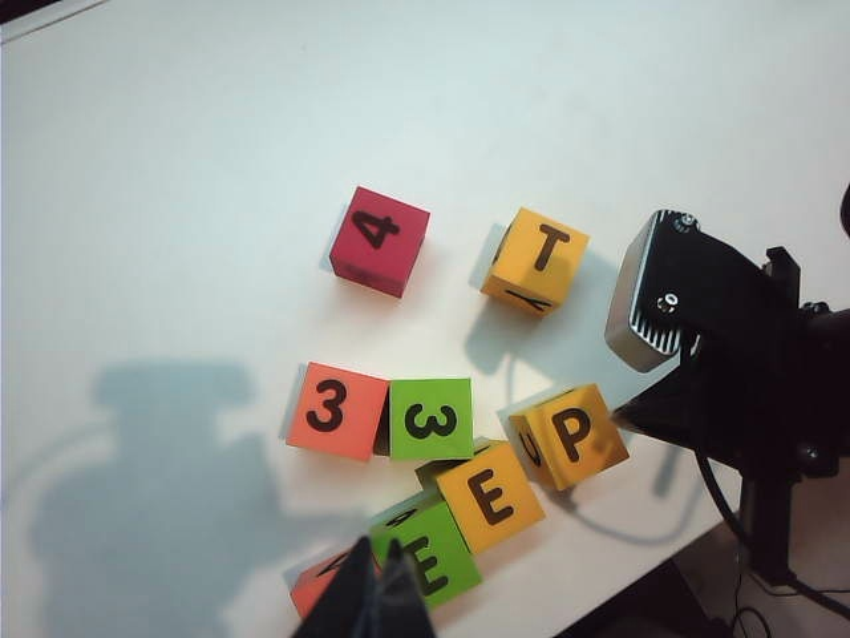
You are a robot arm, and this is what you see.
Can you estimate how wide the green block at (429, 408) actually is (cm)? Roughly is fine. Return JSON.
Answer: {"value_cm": 5}
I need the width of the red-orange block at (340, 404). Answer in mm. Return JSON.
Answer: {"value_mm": 48}
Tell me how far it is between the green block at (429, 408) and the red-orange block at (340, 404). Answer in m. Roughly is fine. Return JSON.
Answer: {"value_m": 0.05}
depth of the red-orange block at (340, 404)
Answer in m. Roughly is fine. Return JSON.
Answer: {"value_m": 0.36}
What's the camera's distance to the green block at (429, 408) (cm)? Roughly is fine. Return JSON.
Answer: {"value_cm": 37}
